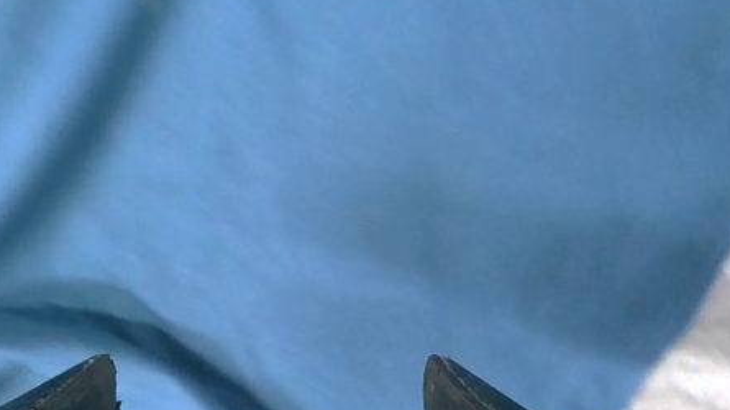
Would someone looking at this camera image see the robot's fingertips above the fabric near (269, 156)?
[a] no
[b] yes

[a]

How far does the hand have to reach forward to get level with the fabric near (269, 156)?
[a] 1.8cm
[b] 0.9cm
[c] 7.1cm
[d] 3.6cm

[c]

